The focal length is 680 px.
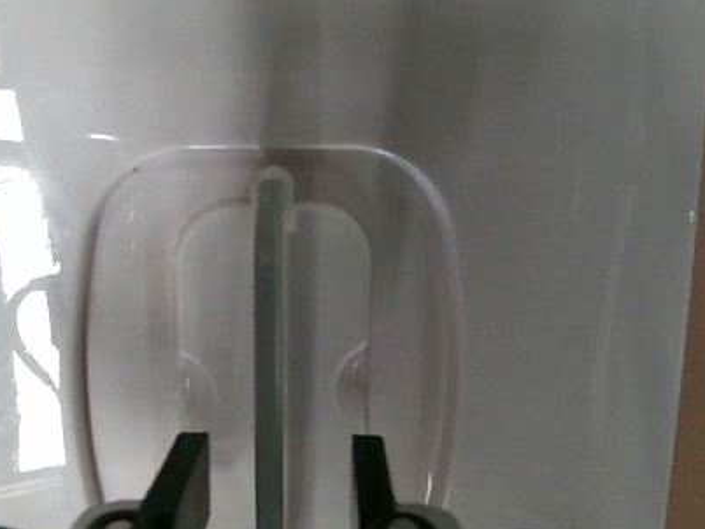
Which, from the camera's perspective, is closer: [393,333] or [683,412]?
[393,333]

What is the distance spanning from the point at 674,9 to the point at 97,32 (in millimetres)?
161

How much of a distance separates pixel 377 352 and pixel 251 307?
0.129 ft

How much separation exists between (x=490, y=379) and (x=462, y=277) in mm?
34

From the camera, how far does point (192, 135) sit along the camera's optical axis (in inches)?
6.71

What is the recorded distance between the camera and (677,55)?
20.2 centimetres

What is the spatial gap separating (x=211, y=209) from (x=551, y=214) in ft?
0.32

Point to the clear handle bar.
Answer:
(267,317)

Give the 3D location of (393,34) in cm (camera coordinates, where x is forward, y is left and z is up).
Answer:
(17.7, -1.1, 6.1)

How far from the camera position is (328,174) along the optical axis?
0.18m

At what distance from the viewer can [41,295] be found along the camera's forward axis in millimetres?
172

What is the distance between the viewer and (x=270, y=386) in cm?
19.1

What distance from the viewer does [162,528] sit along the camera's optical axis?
5.00 inches

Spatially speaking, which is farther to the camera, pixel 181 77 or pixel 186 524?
pixel 181 77

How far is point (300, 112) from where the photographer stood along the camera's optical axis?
0.18m

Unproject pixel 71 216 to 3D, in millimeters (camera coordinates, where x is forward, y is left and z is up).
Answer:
(169, 72, 12)

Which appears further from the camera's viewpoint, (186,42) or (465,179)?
(465,179)

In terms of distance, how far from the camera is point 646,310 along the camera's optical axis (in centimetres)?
22.0
